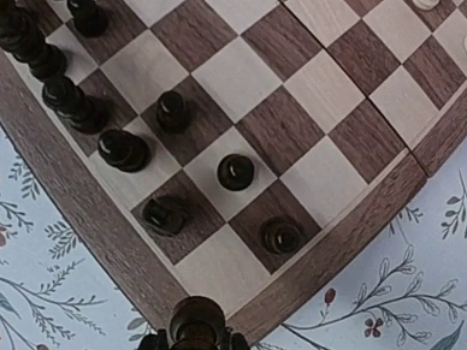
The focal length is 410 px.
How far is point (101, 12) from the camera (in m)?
0.182
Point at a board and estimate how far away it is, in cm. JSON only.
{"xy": [247, 5], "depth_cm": 18.9}
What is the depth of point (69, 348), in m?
0.188
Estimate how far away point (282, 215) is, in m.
0.174
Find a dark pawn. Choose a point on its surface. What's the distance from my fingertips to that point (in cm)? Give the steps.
Where the fingertips would meet: pixel (193, 349), depth ≈ 9.3 cm
Dark pawn: pixel (123, 149), depth ≈ 14.3 cm
Ahead = object depth - fingertip depth = 14.3 - 9.3 = 5.0 cm
Right of the fingertips ≈ -2.4 cm
Down from the fingertips ≈ -4.9 cm
Straight-line distance = √(ahead² + right² + down²) = √(5.0² + (-2.4)² + (-4.9)²) = 7.4 cm
